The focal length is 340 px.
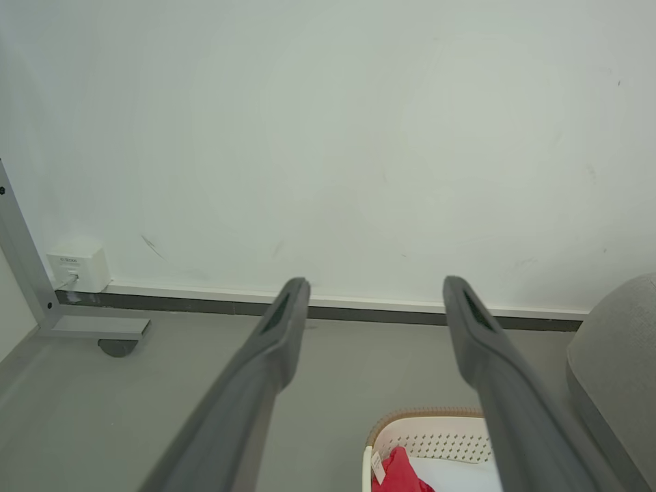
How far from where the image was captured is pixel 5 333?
1.974 ft

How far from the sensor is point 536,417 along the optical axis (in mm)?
58

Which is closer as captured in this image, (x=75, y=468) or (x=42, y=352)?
(x=75, y=468)

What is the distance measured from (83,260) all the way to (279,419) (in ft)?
1.706

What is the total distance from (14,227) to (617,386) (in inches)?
40.55

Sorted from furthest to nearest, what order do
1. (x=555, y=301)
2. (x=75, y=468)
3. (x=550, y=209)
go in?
(x=555, y=301) → (x=550, y=209) → (x=75, y=468)

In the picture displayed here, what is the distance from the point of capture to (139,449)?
56.1cm

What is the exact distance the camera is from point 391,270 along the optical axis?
30.71 inches

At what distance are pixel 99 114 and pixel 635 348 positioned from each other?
0.998m

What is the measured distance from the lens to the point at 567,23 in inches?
20.88

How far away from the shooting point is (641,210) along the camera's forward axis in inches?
26.70

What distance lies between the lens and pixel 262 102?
2.042ft

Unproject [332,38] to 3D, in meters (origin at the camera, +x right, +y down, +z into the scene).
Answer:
(0.008, -0.345, 0.569)

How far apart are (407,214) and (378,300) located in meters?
0.235

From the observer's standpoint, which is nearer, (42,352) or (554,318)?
(42,352)

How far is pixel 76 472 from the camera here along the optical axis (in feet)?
1.723

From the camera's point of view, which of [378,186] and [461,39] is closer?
[461,39]

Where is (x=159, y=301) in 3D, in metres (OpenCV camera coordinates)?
(-0.396, 0.130, 0.831)

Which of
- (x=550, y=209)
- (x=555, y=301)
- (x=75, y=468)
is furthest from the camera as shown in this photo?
(x=555, y=301)

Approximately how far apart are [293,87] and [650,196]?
2.607 feet

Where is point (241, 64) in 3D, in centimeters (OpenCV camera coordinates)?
(-14.5, -30.8, 59.6)

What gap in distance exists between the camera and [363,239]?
0.745 meters

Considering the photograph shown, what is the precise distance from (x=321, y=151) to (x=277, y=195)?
5.10 inches
